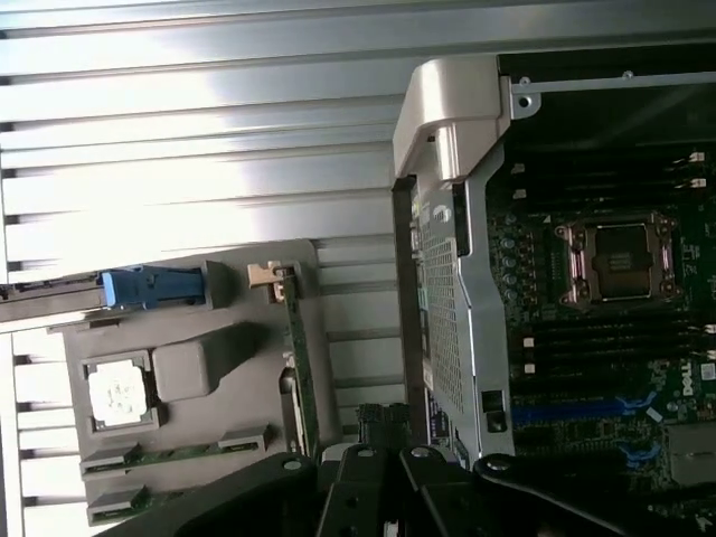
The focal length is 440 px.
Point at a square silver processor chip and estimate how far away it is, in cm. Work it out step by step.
Position in the image: (118, 392)
Edge pixels: (113, 363), (122, 425)
Size in pixels = √((122 − 113)² + (425 − 363)²) = 63 px
True size ≈ 5.0 cm
Distance from the camera = focal length × true size ÷ size in pixels = 440 × 5.0 ÷ 63 = 34.9 cm
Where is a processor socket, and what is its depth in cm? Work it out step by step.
Position in the image: (620, 254)
Edge pixels: (568, 266), (671, 256)
Size in pixels = √((671 − 568)² + (266 − 256)²) = 103 px
True size ≈ 8.5 cm
Distance from the camera = focal length × true size ÷ size in pixels = 440 × 8.5 ÷ 103 = 36.3 cm
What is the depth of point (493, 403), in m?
0.205
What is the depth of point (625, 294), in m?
0.354
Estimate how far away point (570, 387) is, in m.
0.353
